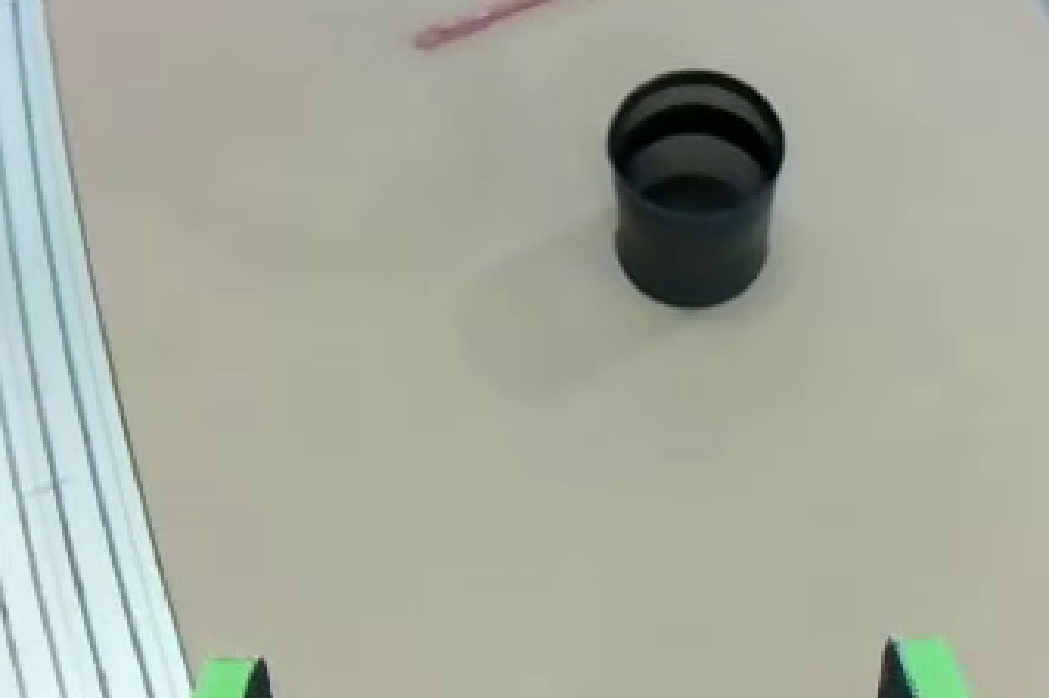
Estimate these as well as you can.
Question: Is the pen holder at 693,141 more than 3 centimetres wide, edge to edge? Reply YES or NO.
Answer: YES

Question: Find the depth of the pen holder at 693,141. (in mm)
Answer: approx. 557 millimetres

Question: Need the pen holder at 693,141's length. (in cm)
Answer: approx. 11.8 centimetres

